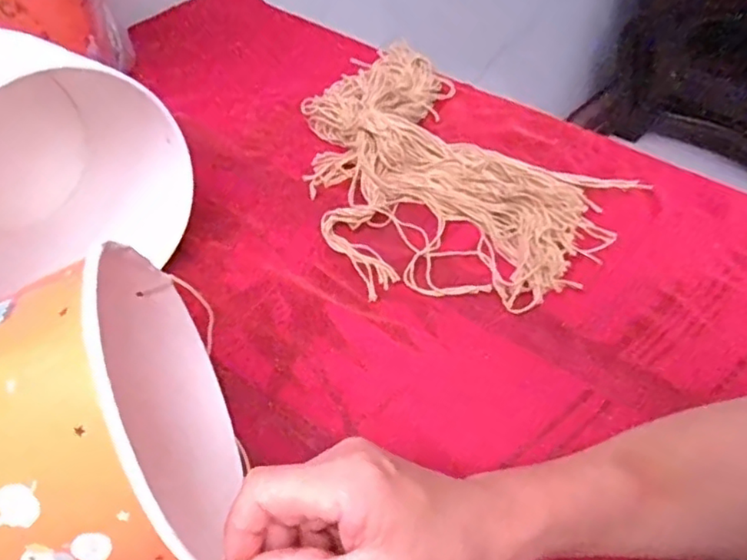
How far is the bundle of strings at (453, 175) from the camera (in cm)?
50.9
